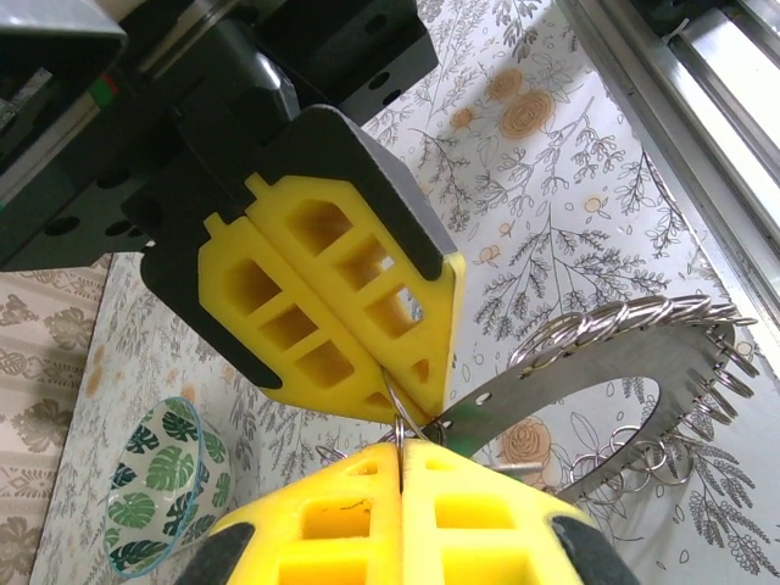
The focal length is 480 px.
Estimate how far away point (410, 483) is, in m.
0.074
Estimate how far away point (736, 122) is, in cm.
24.1
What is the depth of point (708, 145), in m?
0.247
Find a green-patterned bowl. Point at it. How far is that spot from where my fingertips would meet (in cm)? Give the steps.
Where the fingertips would meet: at (403, 467), depth ≈ 9.4 cm
Green-patterned bowl: at (172, 484), depth ≈ 39.2 cm
Ahead = object depth − fingertip depth = 39.2 − 9.4 = 29.8 cm
Right of the fingertips ≈ -18.7 cm
Down from the fingertips ≈ 12.5 cm
Straight-line distance = √(ahead² + right² + down²) = √(29.8² + (-18.7)² + 12.5²) = 37.3 cm
